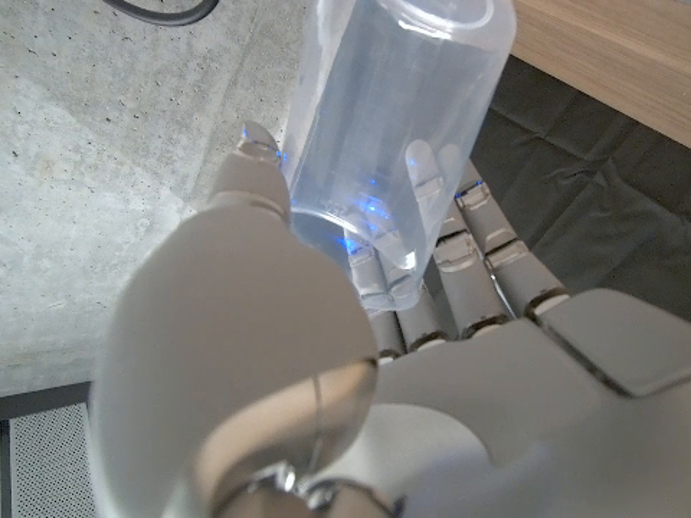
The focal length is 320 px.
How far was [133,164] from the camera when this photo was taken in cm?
94.0

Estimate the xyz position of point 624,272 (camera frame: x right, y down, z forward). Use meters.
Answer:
(0.403, 0.018, 0.417)

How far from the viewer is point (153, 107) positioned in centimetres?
88.2

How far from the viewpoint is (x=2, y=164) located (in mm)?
806

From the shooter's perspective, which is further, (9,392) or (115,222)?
(9,392)

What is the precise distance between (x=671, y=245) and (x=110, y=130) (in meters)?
1.15

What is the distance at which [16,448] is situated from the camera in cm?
111.2

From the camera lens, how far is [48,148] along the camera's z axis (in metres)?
0.83

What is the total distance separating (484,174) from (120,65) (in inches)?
32.83

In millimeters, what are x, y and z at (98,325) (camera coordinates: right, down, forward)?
(-832, 213, 1203)

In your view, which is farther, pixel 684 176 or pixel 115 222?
pixel 115 222

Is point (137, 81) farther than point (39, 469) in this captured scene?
No

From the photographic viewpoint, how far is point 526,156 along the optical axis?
53.3 centimetres

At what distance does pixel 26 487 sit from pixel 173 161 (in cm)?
98.5

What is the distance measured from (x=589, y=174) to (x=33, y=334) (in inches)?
59.17

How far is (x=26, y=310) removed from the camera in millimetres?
1037

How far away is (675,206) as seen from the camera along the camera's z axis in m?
0.38

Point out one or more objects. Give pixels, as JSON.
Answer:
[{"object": "cup", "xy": [390, 117]}]
